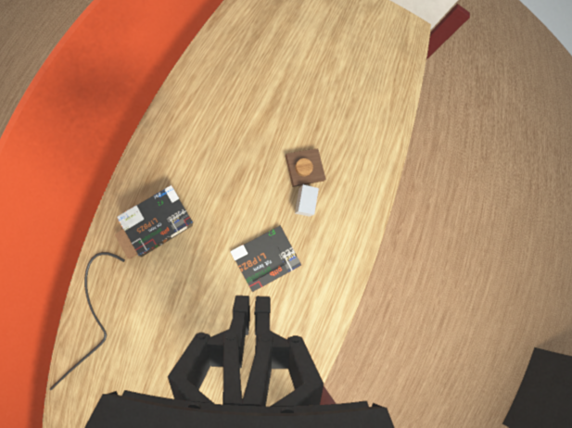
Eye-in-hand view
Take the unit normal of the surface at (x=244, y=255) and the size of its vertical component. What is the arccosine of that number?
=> 0°
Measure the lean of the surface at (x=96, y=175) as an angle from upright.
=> 0°
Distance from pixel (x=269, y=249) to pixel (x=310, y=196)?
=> 5 inches
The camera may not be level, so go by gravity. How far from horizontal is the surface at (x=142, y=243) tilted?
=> 12°
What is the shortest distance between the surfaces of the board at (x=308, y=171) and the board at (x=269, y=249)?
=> 3 inches
